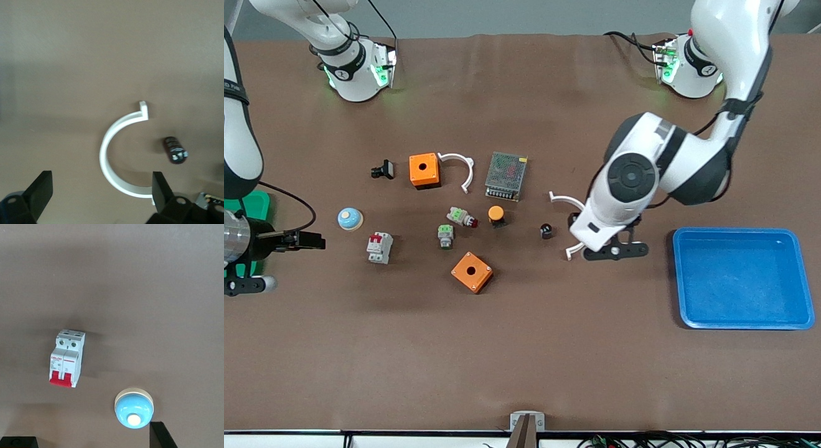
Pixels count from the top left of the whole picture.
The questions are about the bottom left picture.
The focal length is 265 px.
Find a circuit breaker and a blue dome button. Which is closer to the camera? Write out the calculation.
Circuit breaker: pixel (67, 359), depth: about 36.2 cm
Blue dome button: pixel (133, 409), depth: about 40.6 cm
Comparison: 36.2 < 40.6
Closer: circuit breaker
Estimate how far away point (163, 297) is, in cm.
37.6
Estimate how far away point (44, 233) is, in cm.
37.3
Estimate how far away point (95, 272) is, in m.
0.380
